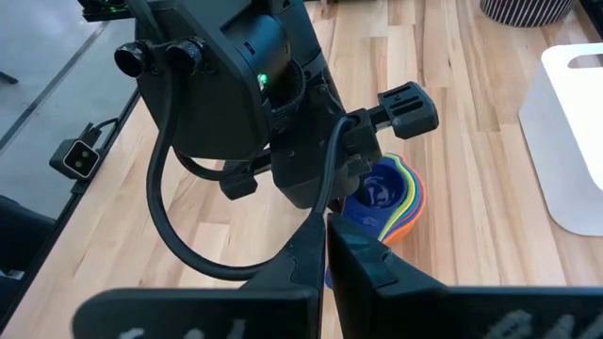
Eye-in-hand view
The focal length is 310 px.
> From where this photo was taken, how far away is the spot at column 153, row 19 (centimetres)? Answer in a sentence.
From where the picture was taken, the spot at column 153, row 19 is about 12.7 centimeters away.
> Please determine whether the spot at column 223, row 18 is closer to the camera than the spot at column 372, row 84.
Yes.
> Please estimate how far the spot at column 223, row 18 lies from the spot at column 507, row 191. (Unit: centimetres) Answer in a sentence.
In the real scene, the spot at column 223, row 18 and the spot at column 507, row 191 are separated by 34.7 centimeters, point to point.
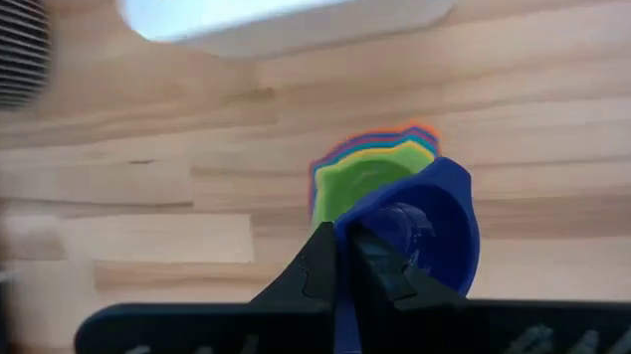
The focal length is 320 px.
> From where this photo was taken, how far away is the spot at column 549, row 213 (centimetres)? Answer in a sentence.
From where the picture was taken, the spot at column 549, row 213 is about 20.7 centimeters away.
> Please determine whether the spot at column 17, row 103 is closer to the camera than the spot at column 487, row 116.
No.
> Please estimate how far the spot at column 156, row 194 lies from the spot at column 86, row 279. (Unit: centimetres) Answer in a sentence.
In the real scene, the spot at column 156, row 194 and the spot at column 86, row 279 are separated by 12.9 centimeters, point to point.
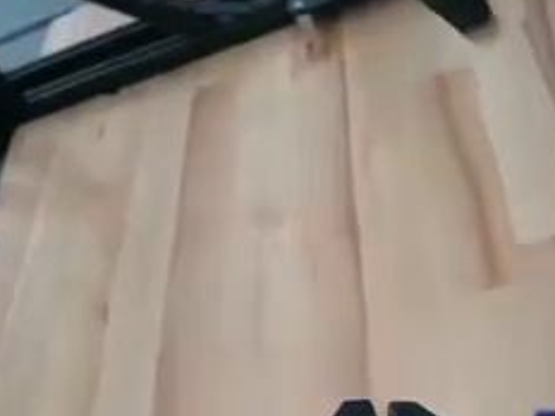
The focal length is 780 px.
> From where this photo was taken, how far away is the spot at column 367, row 127 (centimetres)? Answer in a sentence.
From where the picture was taken, the spot at column 367, row 127 is about 56.5 centimeters away.
> Please determine whether the spot at column 405, row 51 is closer to the camera than the spot at column 281, row 235.
No.
> Please estimate how far the spot at column 281, row 235 lies from the spot at column 89, row 5. (Unit: centimetres) Answer in a sentence.
In the real scene, the spot at column 281, row 235 and the spot at column 89, row 5 are separated by 45.7 centimeters, point to point.
